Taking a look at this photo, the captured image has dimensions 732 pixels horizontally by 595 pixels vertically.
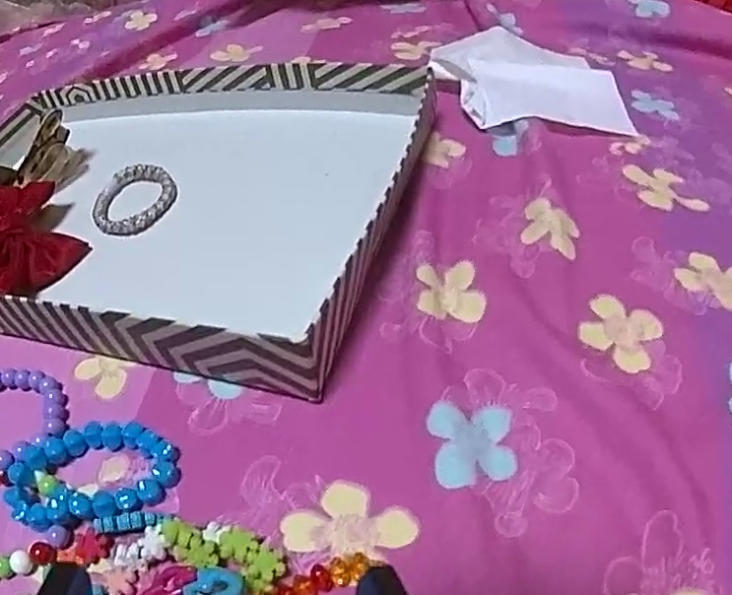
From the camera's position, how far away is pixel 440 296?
26.4 centimetres

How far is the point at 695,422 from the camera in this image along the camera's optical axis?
214 mm

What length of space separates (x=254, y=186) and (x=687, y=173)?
0.262 m

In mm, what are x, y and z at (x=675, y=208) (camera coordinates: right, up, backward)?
(176, 57, -307)

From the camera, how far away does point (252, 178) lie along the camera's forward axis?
0.348 m

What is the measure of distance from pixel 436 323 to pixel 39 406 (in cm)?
18.4

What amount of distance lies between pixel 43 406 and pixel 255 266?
122mm

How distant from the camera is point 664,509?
18.8 cm

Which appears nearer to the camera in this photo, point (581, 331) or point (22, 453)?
point (22, 453)

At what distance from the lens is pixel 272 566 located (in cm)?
17.6

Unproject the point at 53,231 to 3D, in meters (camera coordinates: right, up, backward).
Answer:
(-0.191, 0.048, -0.342)

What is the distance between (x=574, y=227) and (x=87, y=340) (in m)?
0.242

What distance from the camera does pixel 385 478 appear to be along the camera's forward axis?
20.8 cm

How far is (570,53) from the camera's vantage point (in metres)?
0.455

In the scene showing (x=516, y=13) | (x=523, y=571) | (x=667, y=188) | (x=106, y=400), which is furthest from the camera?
(x=516, y=13)

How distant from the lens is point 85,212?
1.154 feet

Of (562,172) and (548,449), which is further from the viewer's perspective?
(562,172)

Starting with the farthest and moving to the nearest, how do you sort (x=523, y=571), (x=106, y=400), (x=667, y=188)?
1. (x=667, y=188)
2. (x=106, y=400)
3. (x=523, y=571)

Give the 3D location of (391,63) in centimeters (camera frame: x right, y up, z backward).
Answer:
(2.8, 18.5, -45.4)

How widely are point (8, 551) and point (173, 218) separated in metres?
0.203

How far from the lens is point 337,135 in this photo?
0.371m

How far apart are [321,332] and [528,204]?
0.149 metres

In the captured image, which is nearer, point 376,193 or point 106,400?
point 106,400
